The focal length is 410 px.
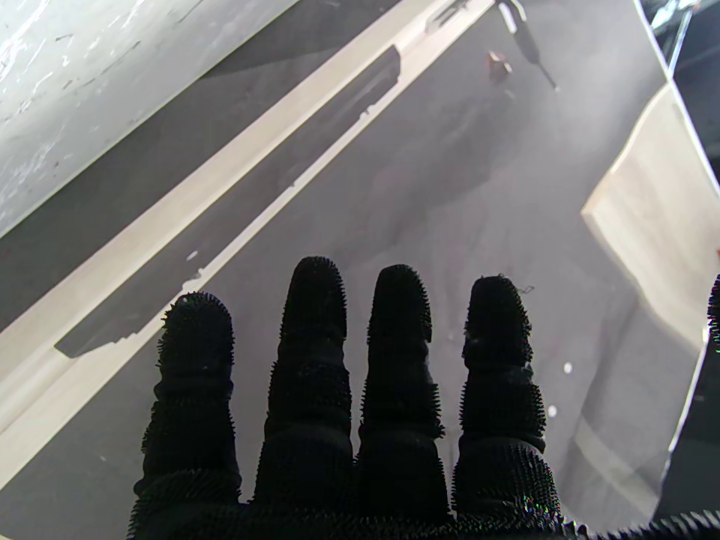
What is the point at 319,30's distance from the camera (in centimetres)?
57.1

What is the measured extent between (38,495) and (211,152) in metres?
0.387

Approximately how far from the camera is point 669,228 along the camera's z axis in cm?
96.5

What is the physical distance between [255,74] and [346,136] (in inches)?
5.49

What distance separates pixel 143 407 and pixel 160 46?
356mm

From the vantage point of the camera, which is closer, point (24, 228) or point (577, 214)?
point (24, 228)

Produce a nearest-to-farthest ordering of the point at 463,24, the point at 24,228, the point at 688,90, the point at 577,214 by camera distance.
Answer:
the point at 24,228 → the point at 463,24 → the point at 577,214 → the point at 688,90

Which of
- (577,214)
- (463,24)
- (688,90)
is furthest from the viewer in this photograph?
(688,90)

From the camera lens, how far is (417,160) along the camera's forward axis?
0.641 meters

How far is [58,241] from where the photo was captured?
425 millimetres

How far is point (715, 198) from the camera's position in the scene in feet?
3.612

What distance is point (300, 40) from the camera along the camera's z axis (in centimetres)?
55.7

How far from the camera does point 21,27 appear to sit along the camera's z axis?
23.6cm

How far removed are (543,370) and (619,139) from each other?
0.571 meters

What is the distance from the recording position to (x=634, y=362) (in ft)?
2.814

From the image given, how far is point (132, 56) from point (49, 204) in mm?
178

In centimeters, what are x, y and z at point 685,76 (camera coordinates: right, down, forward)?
(256.2, -152.5, 303.7)

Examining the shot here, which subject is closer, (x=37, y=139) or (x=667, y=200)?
(x=37, y=139)

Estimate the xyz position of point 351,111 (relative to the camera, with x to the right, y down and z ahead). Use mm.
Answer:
(-11, -227, 592)

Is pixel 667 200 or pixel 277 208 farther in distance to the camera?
pixel 667 200

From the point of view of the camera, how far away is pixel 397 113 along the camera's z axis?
24.81 inches

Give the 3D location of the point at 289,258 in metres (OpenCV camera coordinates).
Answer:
(-0.090, -0.015, 0.539)

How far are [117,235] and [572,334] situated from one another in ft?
2.504
